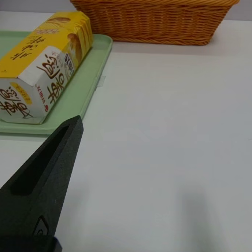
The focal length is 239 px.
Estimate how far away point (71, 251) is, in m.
0.174
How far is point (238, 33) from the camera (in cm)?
50.2
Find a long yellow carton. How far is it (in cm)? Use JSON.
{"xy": [37, 64], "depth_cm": 25.5}
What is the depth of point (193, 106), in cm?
31.1
